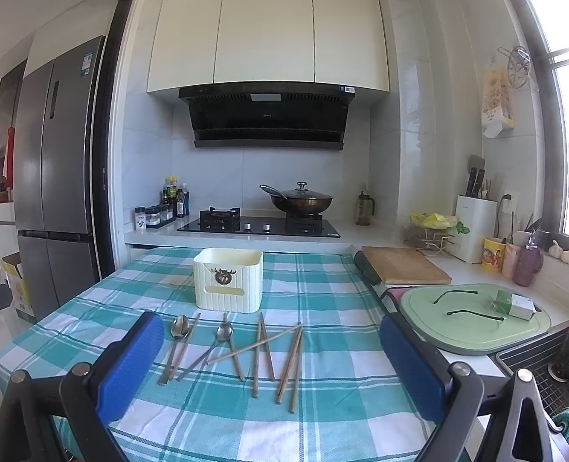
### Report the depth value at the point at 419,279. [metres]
approximately 0.626 m

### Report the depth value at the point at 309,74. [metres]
approximately 1.092 m

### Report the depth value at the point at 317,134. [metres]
approximately 1.402 m

